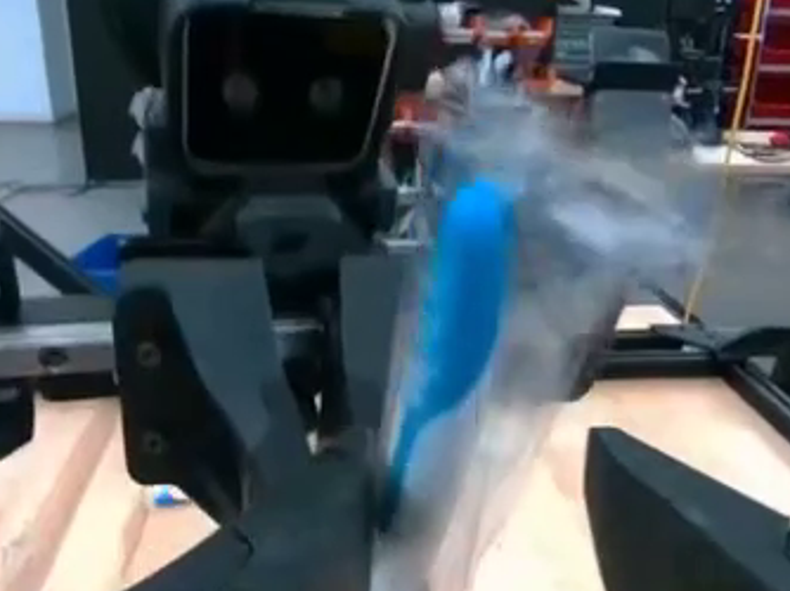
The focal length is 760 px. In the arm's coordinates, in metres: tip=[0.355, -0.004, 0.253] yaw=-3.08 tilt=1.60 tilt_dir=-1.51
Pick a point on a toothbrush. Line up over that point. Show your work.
Toothbrush: at (443, 360)
Where the gripper would land: below the picture
Offset right in the picture ≈ -0.006 m
Offset up in the picture ≈ -0.021 m, ignoring height (the point only appears above the landing spot because of the viewpoint)
Picture right, in the arm's axes = (cos(yaw), sin(yaw)) = (cos(-3.08), sin(-3.08)) = (-0.998, -0.062)
Picture up, in the arm's axes = (-sin(yaw), cos(yaw)) = (0.062, -0.998)
Move = offset right * picture right + offset up * picture up = -0.006 * (-0.998, -0.062) + (-0.021) * (0.062, -0.998) = (0.005, 0.021) m
Goal = tip + move = (0.355, -0.004) + (0.005, 0.021) = (0.360, 0.017) m
Distance to move = sqrt(0.005^2 + 0.021^2) = 0.022 m
Already lined up (within 0.02 m)? 0.022 >= 0.02, so no
